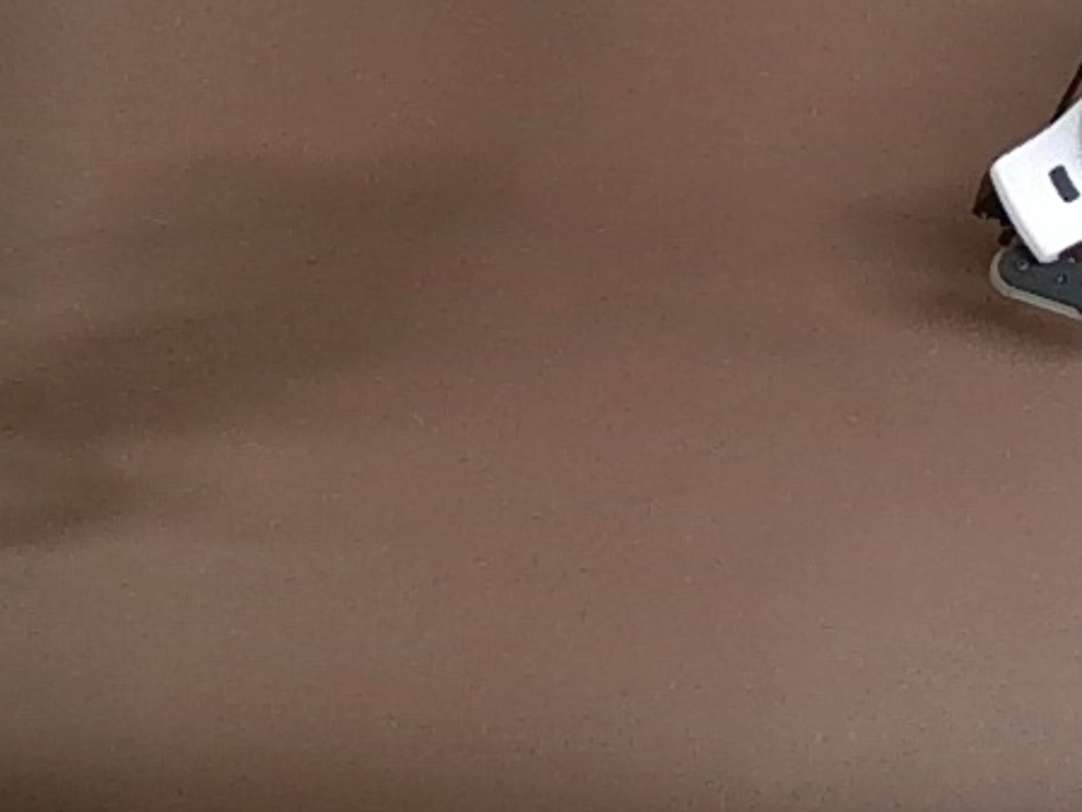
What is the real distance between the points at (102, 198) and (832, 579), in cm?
58.2
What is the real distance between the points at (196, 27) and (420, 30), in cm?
16.6
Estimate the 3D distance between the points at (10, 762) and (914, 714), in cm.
57.5
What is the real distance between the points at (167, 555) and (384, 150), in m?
0.313
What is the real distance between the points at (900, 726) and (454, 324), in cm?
40.3
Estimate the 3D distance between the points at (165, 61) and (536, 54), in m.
0.273
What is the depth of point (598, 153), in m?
1.132
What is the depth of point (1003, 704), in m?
1.011
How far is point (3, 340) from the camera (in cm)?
109.0
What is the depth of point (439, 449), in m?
1.060
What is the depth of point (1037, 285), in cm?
89.7
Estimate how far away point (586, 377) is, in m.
1.080
